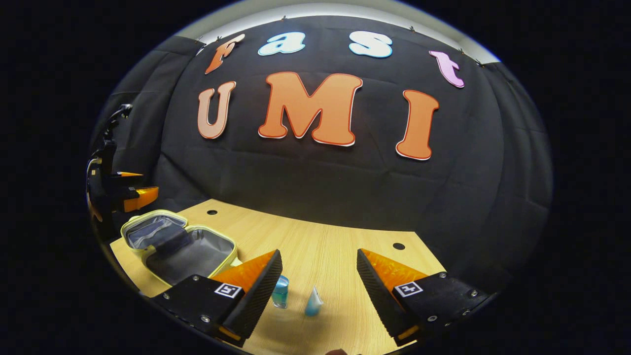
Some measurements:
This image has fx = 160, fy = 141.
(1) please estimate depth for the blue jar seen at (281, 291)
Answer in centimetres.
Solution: I'd estimate 20.9 centimetres.
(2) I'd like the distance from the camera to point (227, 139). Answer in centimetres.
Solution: Roughly 57.6 centimetres.
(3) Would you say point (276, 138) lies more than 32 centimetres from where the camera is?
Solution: Yes.
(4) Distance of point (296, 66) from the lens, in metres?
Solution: Maybe 0.453 metres.
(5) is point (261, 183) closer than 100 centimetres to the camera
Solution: Yes.
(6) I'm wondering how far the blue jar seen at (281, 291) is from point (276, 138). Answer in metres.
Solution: About 0.525 metres apart.
